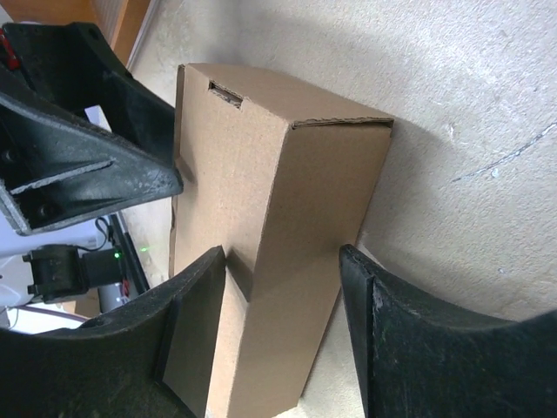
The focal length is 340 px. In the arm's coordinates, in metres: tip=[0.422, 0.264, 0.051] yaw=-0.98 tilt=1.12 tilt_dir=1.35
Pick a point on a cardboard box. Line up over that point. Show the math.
Cardboard box: at (281, 158)
Spot straight below the gripper: (281, 250)
Offset right in the image ≈ 0.026 m
Offset up in the image ≈ 0.040 m
Image right, in the arm's axes = (cos(yaw), sin(yaw)) = (cos(-0.98), sin(-0.98)) = (0.557, -0.830)
Image up, in the arm's axes = (-sin(yaw), cos(yaw)) = (0.830, 0.557)
Move = offset right × image right + offset up × image up = 0.026 × (0.557, -0.830) + 0.040 × (0.830, 0.557) = (0.048, 0.001) m
Target = tip + move = (0.422, 0.264) + (0.048, 0.001) = (0.470, 0.265) m
Length of the move = √(0.048² + 0.001²) = 0.048 m
Lined up before moving (within 0.02 m)? 0.048 ≥ 0.02, so no
